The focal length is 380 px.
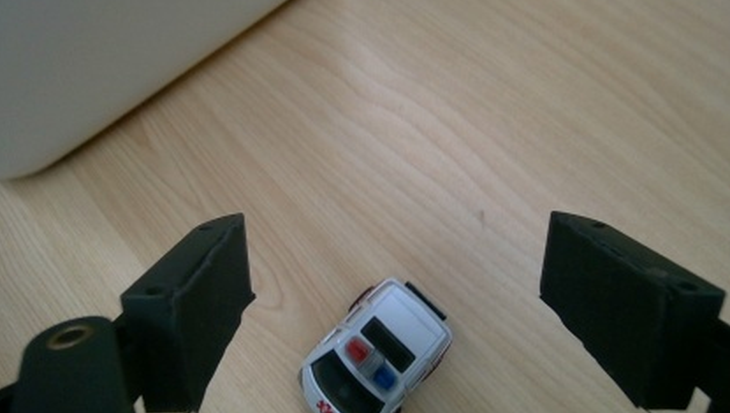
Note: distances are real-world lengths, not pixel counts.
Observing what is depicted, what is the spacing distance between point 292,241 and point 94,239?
100 mm

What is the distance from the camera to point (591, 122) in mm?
215

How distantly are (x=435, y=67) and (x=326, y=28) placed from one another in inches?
2.83

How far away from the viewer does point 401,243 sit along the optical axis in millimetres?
191

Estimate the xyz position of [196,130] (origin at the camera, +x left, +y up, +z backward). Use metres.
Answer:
(0.094, 0.042, -0.211)

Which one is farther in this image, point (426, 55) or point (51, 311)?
point (426, 55)

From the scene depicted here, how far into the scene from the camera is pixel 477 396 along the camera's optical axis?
6.63 inches

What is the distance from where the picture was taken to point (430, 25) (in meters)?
0.237

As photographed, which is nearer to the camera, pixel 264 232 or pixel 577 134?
pixel 264 232

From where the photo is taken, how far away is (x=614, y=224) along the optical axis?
19.5 cm

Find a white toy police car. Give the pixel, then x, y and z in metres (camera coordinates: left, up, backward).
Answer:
(380, 355), at (-0.006, -0.053, -0.134)

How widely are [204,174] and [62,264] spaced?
0.262 ft

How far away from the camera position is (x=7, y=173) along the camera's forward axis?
0.595 ft

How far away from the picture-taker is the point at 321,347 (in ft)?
0.484

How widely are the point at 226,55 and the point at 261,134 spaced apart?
60 mm

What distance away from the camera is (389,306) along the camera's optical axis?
0.143 metres

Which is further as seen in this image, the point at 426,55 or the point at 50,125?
the point at 426,55

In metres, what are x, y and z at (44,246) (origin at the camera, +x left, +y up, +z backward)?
(0.160, -0.020, -0.188)
